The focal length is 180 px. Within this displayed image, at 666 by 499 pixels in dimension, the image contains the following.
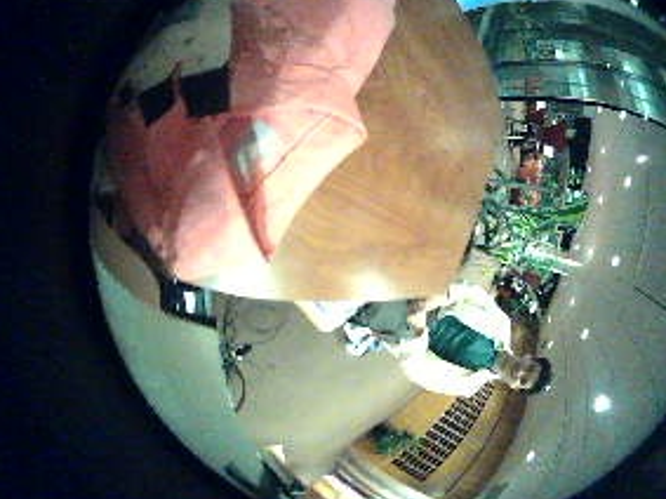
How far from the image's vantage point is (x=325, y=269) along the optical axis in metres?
0.200

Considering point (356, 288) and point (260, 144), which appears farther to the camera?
point (356, 288)

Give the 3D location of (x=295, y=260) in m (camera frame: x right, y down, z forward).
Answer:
(-0.036, 0.011, 0.181)

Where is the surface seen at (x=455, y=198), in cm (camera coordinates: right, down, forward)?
(22.5, -9.2, 26.7)

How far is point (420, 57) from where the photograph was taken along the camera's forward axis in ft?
0.417

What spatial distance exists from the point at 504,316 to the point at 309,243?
0.999m

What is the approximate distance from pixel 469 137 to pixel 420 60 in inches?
7.61

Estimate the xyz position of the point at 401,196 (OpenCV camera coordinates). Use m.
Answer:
(0.084, -0.067, 0.207)

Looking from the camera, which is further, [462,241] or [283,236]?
[462,241]

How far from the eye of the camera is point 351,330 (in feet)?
4.034

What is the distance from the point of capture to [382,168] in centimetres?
17.9

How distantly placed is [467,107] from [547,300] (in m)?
8.001

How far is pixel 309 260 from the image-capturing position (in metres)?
0.187

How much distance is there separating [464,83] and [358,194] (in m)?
0.310

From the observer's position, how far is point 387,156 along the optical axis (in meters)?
0.176

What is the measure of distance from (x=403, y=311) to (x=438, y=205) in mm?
490

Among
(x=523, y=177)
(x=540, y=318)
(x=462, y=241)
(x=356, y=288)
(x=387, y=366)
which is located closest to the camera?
(x=356, y=288)

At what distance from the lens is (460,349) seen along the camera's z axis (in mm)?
600

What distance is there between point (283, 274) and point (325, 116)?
14.4 centimetres

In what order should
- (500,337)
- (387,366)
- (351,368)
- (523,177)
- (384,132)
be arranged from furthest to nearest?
(523,177) > (387,366) > (351,368) > (500,337) > (384,132)

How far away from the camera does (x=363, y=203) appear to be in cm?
18.8

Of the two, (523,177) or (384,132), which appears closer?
(384,132)

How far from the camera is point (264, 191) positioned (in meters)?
0.133
